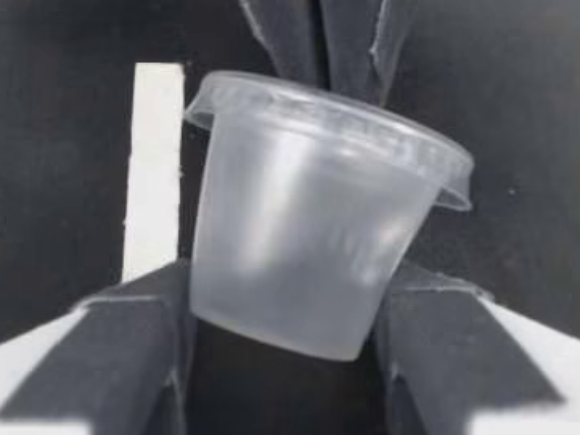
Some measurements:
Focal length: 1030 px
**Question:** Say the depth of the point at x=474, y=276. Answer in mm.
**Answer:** Estimated at 180 mm.

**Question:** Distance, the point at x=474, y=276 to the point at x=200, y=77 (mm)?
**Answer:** Estimated: 62 mm.

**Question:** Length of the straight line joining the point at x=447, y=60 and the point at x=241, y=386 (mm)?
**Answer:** roughly 73 mm

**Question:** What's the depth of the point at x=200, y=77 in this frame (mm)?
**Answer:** Close to 190 mm.

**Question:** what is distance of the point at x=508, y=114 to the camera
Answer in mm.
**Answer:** About 191 mm.

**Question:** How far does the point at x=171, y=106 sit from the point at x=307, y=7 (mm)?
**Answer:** The distance is about 46 mm.

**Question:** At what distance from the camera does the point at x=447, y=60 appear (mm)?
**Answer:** The depth is 194 mm.

